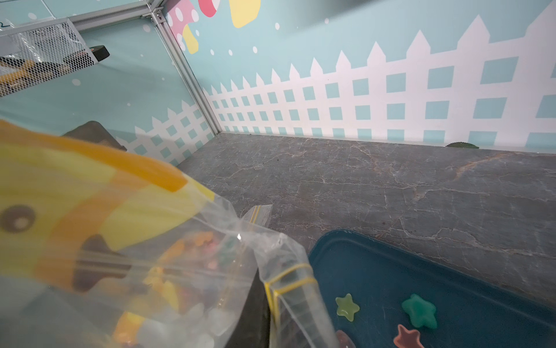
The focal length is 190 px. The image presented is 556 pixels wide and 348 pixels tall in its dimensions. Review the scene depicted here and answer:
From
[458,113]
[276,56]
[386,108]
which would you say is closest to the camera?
[458,113]

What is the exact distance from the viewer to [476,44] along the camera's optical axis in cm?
27.0

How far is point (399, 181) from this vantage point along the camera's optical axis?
29.9 cm

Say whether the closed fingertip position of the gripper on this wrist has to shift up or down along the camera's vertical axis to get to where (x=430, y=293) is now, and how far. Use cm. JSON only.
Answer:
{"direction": "down", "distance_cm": 5.9}

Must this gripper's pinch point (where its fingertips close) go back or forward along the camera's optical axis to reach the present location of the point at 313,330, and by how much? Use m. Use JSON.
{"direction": "back", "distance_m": 0.036}

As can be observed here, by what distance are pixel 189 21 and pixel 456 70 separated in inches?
25.87

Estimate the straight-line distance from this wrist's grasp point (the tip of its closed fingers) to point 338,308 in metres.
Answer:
0.15

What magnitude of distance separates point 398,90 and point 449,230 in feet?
0.79

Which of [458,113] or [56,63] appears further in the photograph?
[56,63]

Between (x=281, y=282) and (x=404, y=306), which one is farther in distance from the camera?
(x=404, y=306)

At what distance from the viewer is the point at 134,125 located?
2.098ft

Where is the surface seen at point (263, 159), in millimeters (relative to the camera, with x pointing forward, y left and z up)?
(492, 25, 22)

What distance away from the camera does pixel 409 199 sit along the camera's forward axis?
269 millimetres

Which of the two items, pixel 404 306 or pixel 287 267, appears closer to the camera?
pixel 287 267

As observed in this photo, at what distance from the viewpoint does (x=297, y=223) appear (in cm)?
30.4

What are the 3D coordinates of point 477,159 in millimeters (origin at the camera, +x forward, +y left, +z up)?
(280, -295, 12)

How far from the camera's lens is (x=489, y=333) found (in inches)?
6.04

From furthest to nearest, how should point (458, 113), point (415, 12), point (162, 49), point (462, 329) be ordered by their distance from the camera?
point (162, 49), point (458, 113), point (415, 12), point (462, 329)

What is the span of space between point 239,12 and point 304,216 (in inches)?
18.22

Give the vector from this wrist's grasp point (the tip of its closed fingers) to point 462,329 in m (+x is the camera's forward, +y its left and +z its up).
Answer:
(0.064, -0.154, -0.073)

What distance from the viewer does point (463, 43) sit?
27.7 centimetres

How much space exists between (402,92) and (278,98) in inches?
11.54

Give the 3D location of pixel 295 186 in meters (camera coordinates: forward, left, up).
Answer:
(0.374, -0.042, -0.031)

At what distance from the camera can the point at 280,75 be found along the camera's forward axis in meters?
0.49

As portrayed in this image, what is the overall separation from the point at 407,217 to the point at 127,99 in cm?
77.9

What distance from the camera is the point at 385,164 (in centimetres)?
33.5

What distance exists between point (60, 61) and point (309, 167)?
0.57 m
